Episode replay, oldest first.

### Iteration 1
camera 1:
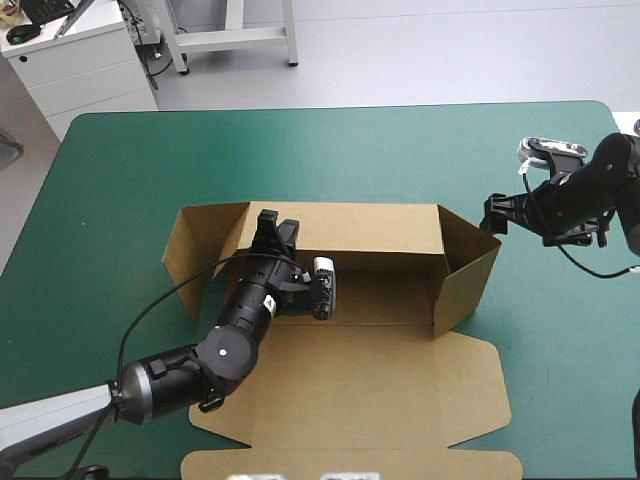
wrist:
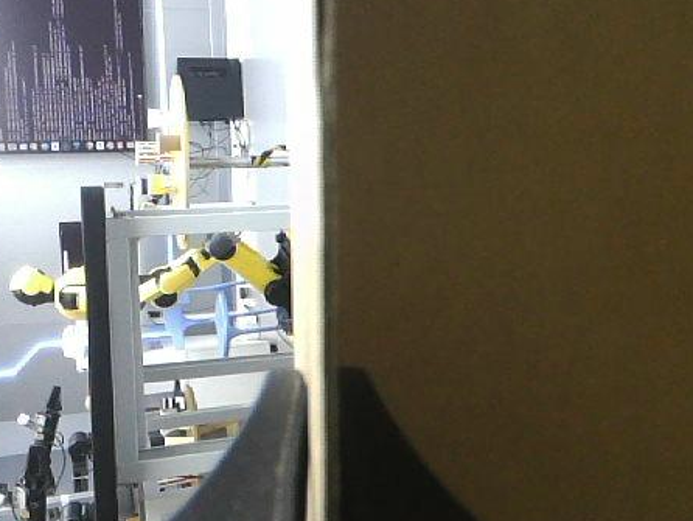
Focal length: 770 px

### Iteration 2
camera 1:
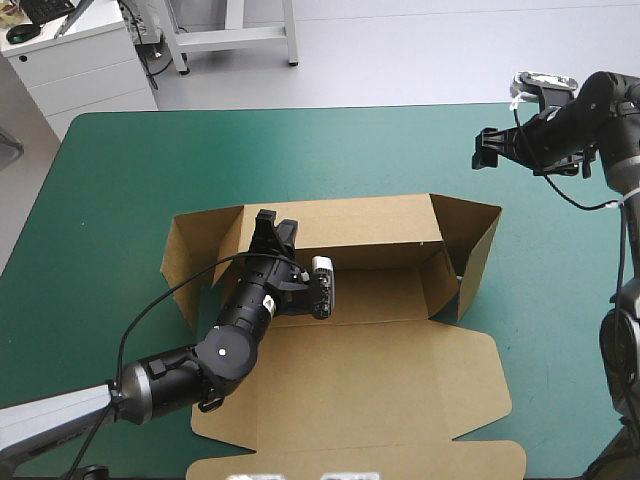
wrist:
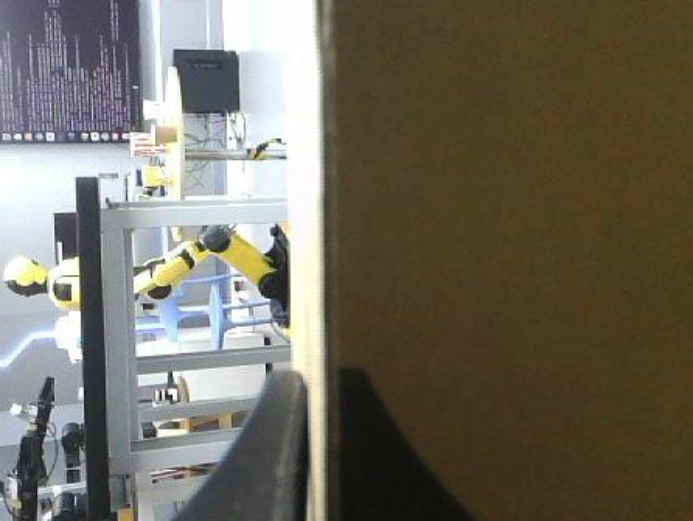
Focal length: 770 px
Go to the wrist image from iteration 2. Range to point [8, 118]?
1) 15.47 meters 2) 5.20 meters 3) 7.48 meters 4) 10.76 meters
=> 2)
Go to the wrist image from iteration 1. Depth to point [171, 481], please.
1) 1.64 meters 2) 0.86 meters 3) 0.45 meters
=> 1)
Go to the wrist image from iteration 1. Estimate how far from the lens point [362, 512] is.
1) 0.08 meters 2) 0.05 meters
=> 1)
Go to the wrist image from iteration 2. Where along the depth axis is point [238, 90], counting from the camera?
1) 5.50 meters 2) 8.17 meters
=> 1)
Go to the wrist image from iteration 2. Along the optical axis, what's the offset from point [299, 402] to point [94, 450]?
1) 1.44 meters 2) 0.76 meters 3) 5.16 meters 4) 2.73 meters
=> 1)
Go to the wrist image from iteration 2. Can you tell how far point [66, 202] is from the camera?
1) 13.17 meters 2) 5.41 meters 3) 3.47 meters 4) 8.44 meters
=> 2)
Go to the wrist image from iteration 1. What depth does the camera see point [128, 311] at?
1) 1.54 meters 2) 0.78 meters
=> 1)
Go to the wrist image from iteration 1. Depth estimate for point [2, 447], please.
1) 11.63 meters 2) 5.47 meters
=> 2)
